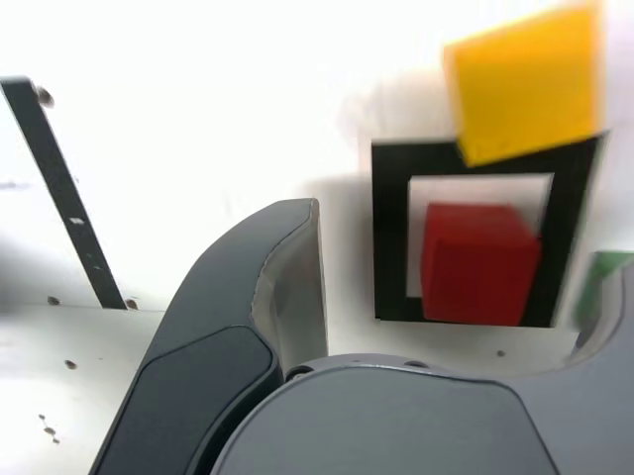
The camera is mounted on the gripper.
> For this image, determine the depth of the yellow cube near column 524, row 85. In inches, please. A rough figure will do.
Around 5 inches
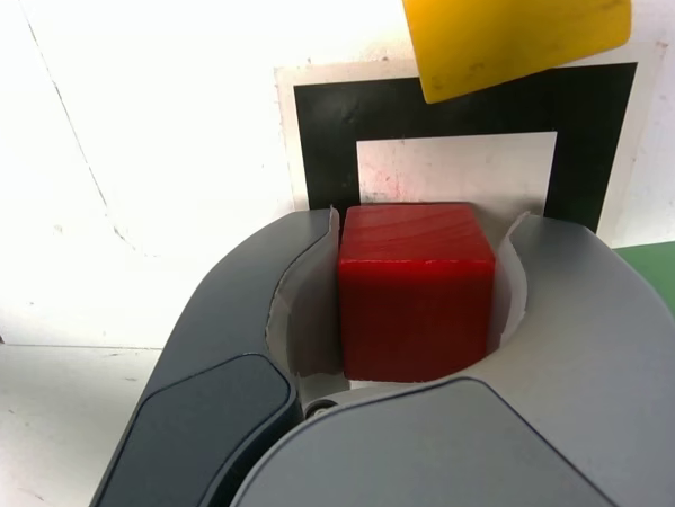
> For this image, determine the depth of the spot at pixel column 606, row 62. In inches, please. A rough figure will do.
Around 5 inches
